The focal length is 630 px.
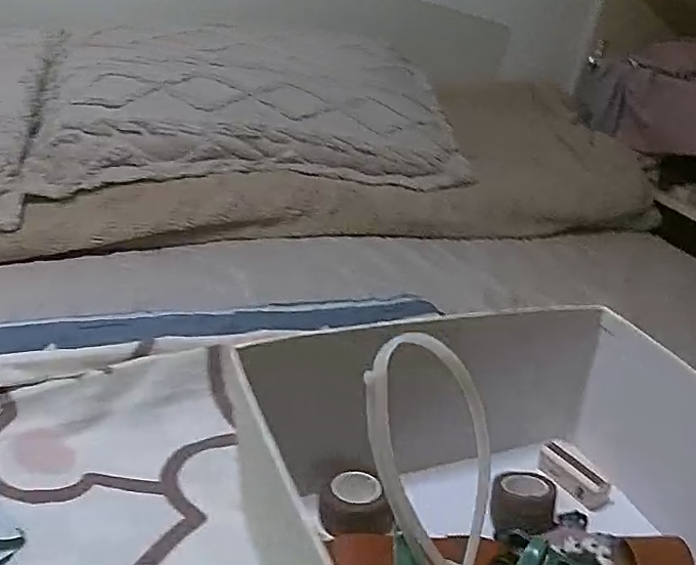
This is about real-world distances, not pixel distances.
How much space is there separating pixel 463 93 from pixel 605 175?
13.61 inches

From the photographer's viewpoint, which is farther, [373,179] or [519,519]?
[373,179]

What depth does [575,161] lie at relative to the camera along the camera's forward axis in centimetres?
119.4

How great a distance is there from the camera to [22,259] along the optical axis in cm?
72.5

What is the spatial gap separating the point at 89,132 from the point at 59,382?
1.565ft

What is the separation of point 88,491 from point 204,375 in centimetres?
13.2

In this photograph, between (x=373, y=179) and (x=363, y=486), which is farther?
(x=373, y=179)

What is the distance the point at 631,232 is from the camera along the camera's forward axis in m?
1.205

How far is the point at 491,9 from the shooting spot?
1321 mm

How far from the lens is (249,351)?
1.099 ft

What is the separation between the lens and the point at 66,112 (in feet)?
2.613

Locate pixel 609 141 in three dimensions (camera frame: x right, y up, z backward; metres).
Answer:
(0.544, 0.333, -1.274)

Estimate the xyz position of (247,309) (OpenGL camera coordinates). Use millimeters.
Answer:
(-103, -25, -645)

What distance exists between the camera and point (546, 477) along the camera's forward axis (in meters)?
0.412

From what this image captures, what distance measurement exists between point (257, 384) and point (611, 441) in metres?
0.256

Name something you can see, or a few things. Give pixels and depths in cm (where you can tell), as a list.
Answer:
- looped white cable tie (435, 438)
- white box (297, 520): 22.4 cm
- patterned blanket (133, 459): 39.6 cm

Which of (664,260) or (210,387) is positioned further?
(664,260)

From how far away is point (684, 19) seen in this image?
4.698 feet
